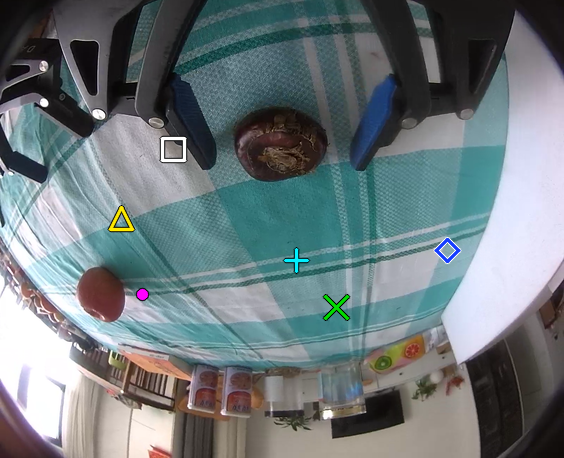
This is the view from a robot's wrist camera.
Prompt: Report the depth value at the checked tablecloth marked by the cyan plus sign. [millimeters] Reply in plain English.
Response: The checked tablecloth marked by the cyan plus sign lies at roughly 176 millimeters from the camera.

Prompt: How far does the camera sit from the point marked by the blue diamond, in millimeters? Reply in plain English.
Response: The distance from the camera to the point marked by the blue diamond is 175 millimeters.

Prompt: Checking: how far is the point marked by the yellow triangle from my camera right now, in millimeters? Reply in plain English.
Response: In camera coordinates, the point marked by the yellow triangle has a depth of 145 millimeters.

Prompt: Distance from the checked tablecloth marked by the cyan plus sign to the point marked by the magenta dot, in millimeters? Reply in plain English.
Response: A straight line from the point marked by the magenta dot to the checked tablecloth marked by the cyan plus sign would be 197 millimeters long.

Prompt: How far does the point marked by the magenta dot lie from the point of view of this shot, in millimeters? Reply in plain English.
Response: Seen from the camera, the point marked by the magenta dot lies at a depth of 217 millimeters.

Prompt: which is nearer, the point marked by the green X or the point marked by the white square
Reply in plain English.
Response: Comparing how far the point marked by the green X and the point marked by the white square are from the camera, the nearer is the point marked by the white square.

